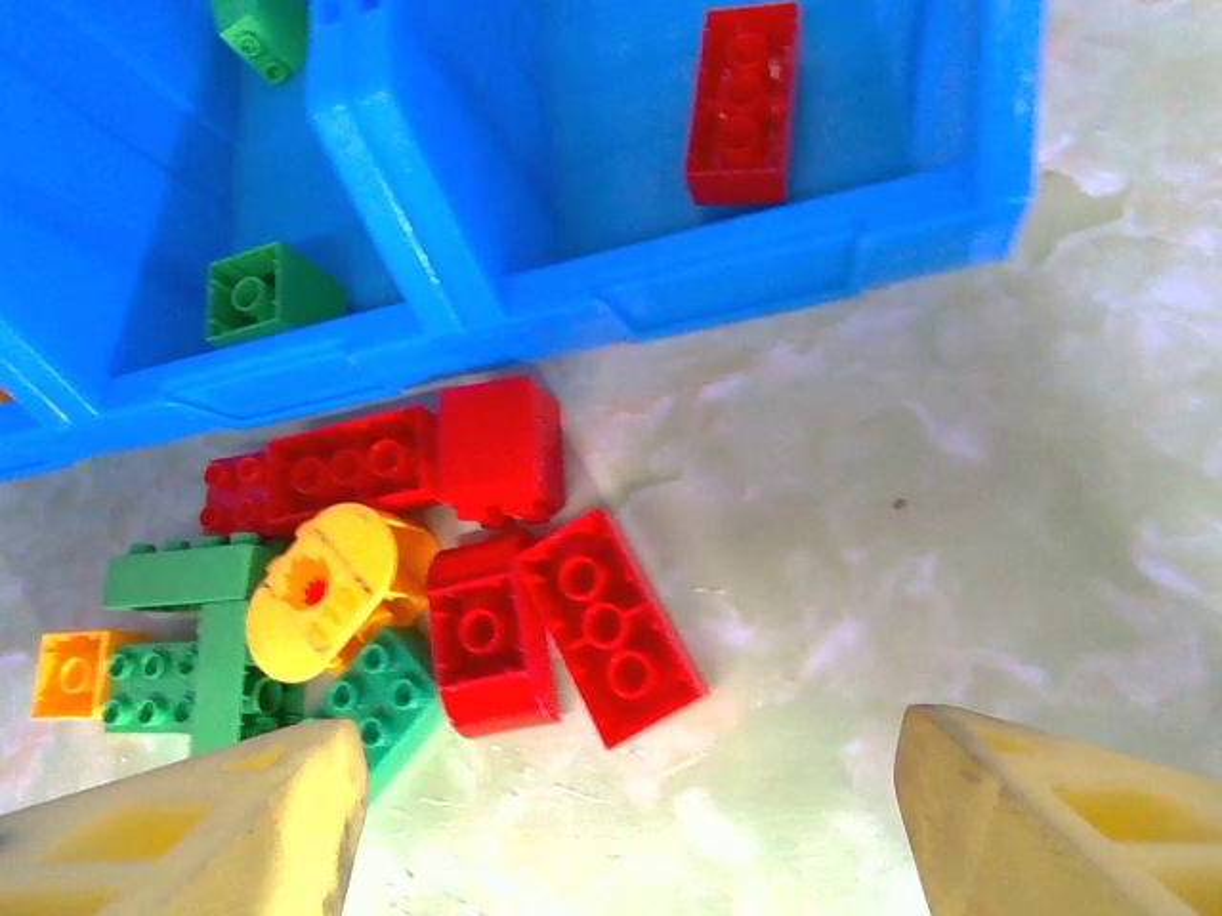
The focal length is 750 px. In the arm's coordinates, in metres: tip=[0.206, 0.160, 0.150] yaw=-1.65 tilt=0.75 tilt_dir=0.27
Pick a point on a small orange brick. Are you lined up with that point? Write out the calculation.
Small orange brick: pixel (73, 672)
Spot straight below the gripper: (777, 694)
Gap right in the picture ≈ -0.260 m
Gap up in the picture ≈ 0.010 m
Picture right, in the arm's axes = (cos(yaw), sin(yaw)) = (cos(-1.65), sin(-1.65)) = (-0.079, -0.997)
Picture up, in the arm's axes = (-sin(yaw), cos(yaw)) = (0.997, -0.079)
Move = gap right × picture right + gap up × picture up = -0.260 × (-0.079, -0.997) + 0.010 × (0.997, -0.079) = (0.031, 0.258) m
Goal = tip + move = (0.206, 0.160) + (0.031, 0.258) = (0.237, 0.418) m
Distance to move = √(0.031² + 0.258²) = 0.260 m
Lined up (within 0.02 m)? 0.260 ≥ 0.02, so no
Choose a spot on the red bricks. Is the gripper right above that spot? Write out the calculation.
Red bricks: pixel (611, 626)
Spot straight below the gripper: (777, 694)
Gap right in the picture ≈ -0.045 m
Gap up in the picture ≈ 0.021 m
Picture right, in the arm's axes = (cos(yaw), sin(yaw)) = (cos(-1.65), sin(-1.65)) = (-0.079, -0.997)
Picture up, in the arm's axes = (-sin(yaw), cos(yaw)) = (0.997, -0.079)
Move = gap right × picture right + gap up × picture up = -0.045 × (-0.079, -0.997) + 0.021 × (0.997, -0.079) = (0.024, 0.043) m
Goal = tip + move = (0.206, 0.160) + (0.024, 0.043) = (0.230, 0.203) m
Distance to move = √(0.024² + 0.043²) = 0.049 m
Lined up (within 0.02 m)? 0.049 ≥ 0.02, so no
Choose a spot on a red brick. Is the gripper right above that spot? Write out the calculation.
Red brick: pixel (745, 102)
Spot straight below the gripper: (777, 694)
Gap right in the picture ≈ 0.008 m, ignoring height (the point only appears left of the landing spot because of the viewpoint)
Gap up in the picture ≈ 0.190 m
Picture right, in the arm's axes = (cos(yaw), sin(yaw)) = (cos(-1.65), sin(-1.65)) = (-0.079, -0.997)
Picture up, in the arm's axes = (-sin(yaw), cos(yaw)) = (0.997, -0.079)
Move = gap right × picture right + gap up × picture up = 0.008 × (-0.079, -0.997) + 0.190 × (0.997, -0.079) = (0.189, -0.023) m
Goal = tip + move = (0.206, 0.160) + (0.189, -0.023) = (0.395, 0.137) m
Distance to move = √(0.189² + (-0.023)²) = 0.190 m
Lined up (within 0.02 m)? 0.190 ≥ 0.02, so no
